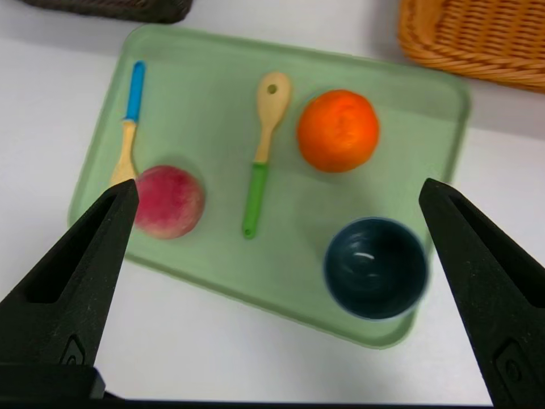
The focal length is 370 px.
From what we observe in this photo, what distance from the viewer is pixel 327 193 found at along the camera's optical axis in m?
0.374

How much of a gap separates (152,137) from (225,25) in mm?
152

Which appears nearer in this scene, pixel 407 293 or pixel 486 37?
pixel 407 293

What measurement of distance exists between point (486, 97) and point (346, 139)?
6.43 inches

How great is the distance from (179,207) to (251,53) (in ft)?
0.637

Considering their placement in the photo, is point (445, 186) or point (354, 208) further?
point (354, 208)

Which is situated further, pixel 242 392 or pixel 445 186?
pixel 242 392

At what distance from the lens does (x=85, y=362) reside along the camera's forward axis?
7.6cm

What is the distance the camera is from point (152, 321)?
387 mm

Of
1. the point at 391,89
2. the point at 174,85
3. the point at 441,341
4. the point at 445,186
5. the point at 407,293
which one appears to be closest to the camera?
the point at 445,186

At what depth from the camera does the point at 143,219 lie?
13.25 inches

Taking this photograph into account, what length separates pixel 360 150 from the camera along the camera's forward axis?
1.023 ft

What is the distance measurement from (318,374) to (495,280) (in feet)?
1.011

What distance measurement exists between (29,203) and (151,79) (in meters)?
0.216

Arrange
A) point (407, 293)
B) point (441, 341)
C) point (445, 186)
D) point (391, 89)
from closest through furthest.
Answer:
point (445, 186) < point (407, 293) < point (441, 341) < point (391, 89)

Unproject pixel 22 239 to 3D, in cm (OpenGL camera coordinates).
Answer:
(-30.6, -4.3, -42.7)

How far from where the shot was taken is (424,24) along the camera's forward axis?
0.333 metres

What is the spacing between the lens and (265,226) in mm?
379

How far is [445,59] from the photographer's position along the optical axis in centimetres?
29.1

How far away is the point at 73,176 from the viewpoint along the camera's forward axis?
1.401 feet

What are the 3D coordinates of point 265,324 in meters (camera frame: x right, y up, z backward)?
(-0.007, -0.120, -0.368)

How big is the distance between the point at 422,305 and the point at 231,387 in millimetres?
201

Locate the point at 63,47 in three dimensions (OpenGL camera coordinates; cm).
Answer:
(-26.9, 20.2, -45.4)
